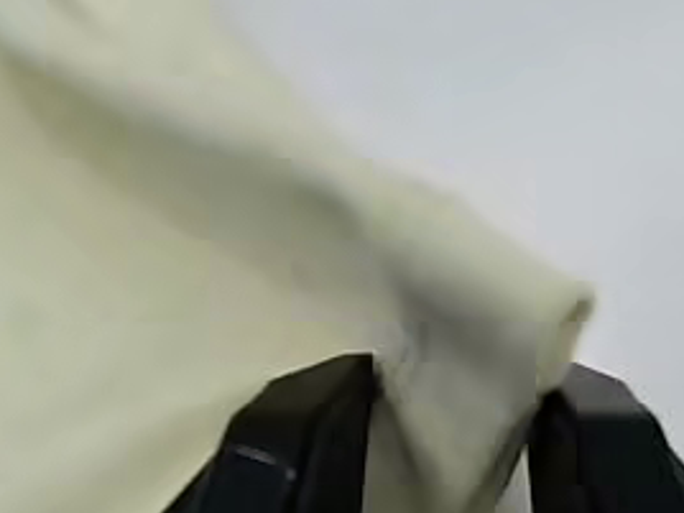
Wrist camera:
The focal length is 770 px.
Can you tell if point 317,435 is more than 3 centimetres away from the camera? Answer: yes
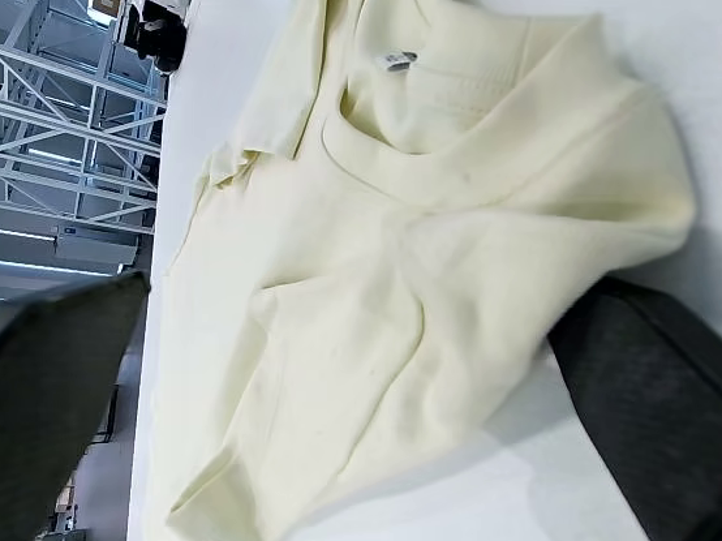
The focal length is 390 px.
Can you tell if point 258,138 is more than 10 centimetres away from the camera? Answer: yes
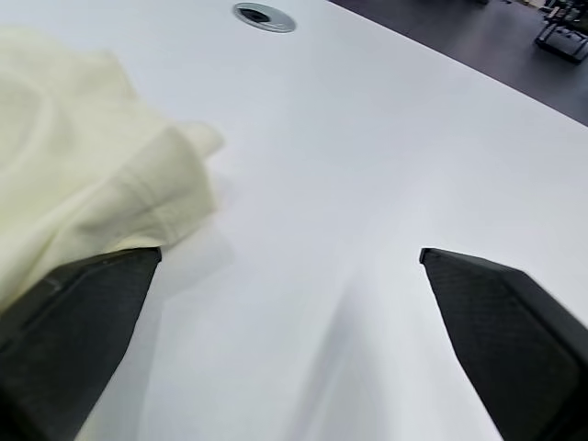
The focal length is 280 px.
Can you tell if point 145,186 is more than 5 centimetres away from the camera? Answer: yes
